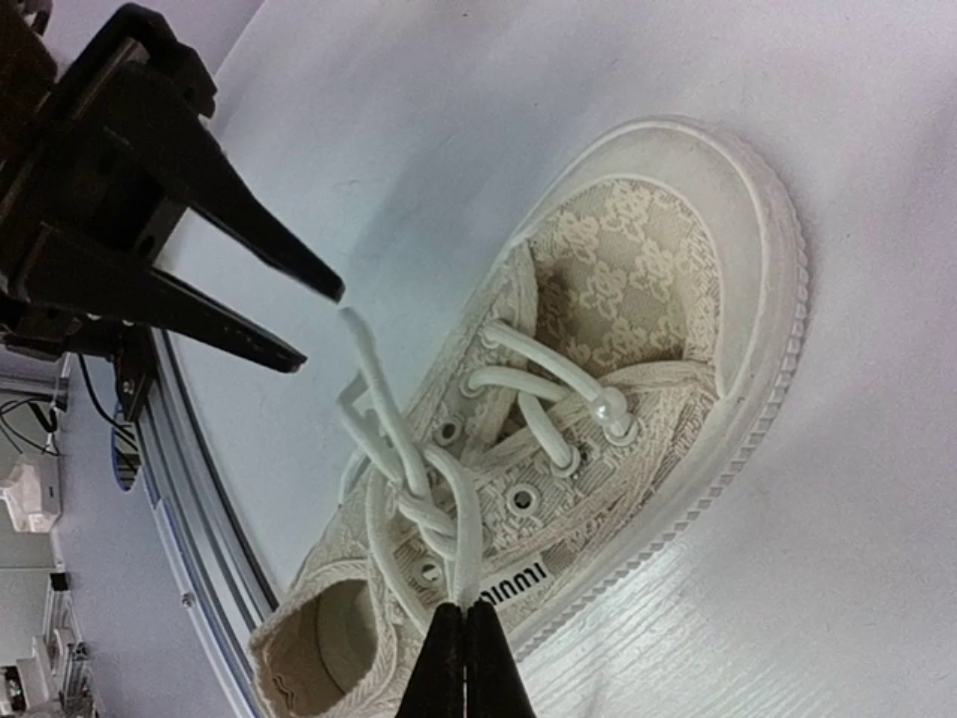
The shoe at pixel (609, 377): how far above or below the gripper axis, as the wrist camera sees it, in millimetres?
Up: 27 mm.
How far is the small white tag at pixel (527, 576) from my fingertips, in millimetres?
36 mm.
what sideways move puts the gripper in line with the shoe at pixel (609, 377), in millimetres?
Right: 34 mm.
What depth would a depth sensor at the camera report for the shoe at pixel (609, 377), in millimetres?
127 mm.
